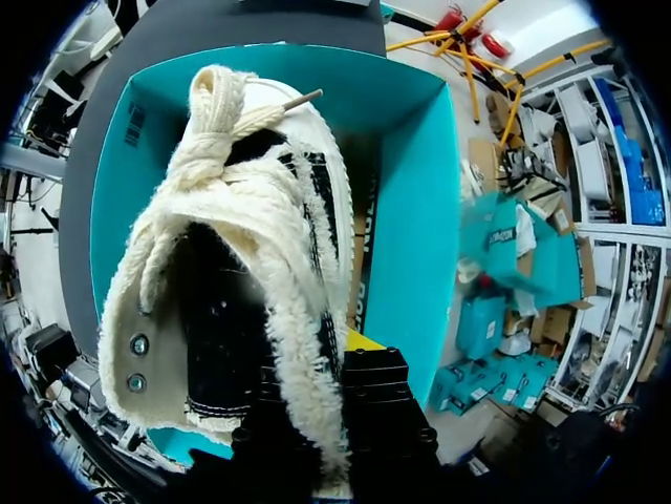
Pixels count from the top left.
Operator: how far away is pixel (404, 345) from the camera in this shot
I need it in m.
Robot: It's 0.187 m away.
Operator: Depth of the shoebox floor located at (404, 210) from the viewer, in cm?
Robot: It's about 20.4 cm away.
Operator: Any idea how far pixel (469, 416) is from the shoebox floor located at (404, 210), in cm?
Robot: I get 221.5 cm.
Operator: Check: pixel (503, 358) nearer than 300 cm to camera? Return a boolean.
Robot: True
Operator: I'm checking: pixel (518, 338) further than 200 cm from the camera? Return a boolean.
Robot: False
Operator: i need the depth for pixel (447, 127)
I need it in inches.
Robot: 5.7 in from the camera.
